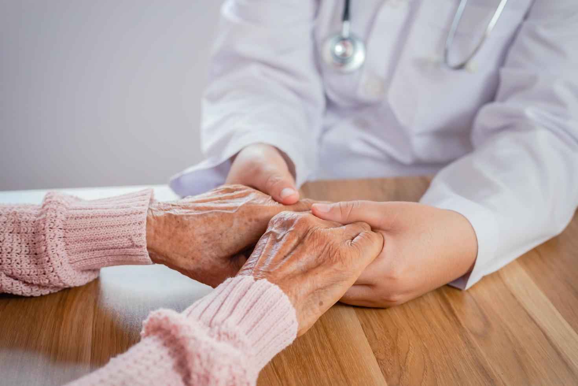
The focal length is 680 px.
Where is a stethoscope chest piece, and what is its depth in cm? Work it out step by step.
Position in the image: (344, 52)
Edges: (323, 45), (365, 58)
Span in the image = √((365 − 323)² + (58 − 45)²) = 44 px
Real span ≈ 4.5 cm
Depth = focal length × real span ÷ span in the image = 680 × 4.5 ÷ 44 = 69.5 cm
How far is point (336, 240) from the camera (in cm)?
51.7
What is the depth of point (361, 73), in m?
0.725
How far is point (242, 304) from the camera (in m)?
0.455
